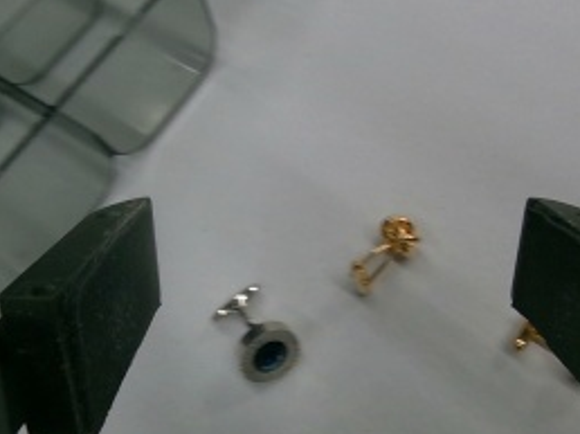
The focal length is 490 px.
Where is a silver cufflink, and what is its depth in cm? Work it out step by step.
Pixel: (268, 342)
Opposite edges: (229, 299), (283, 374)
Apparent size = sqrt((283 - 229)^2 + (374 - 299)^2) = 92 px
True size ≈ 2.9 cm
Depth = focal length * true size / apparent size = 490 * 2.9 / 92 = 15.4 cm
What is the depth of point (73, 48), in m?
0.201
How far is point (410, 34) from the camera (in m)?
0.191
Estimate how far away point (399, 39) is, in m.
0.191
